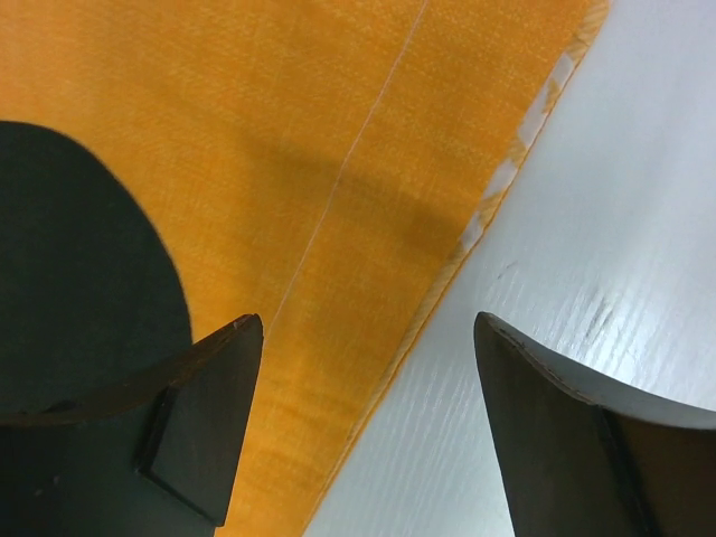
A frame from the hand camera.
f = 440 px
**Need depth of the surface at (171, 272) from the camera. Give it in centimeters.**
16.8

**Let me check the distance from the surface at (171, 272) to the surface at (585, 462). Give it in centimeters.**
15.0

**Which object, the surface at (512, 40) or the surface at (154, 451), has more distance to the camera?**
surface at (512, 40)

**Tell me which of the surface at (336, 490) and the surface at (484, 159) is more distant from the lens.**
surface at (336, 490)

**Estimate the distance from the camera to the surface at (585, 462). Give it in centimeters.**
7.3

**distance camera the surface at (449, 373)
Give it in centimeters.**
16.2

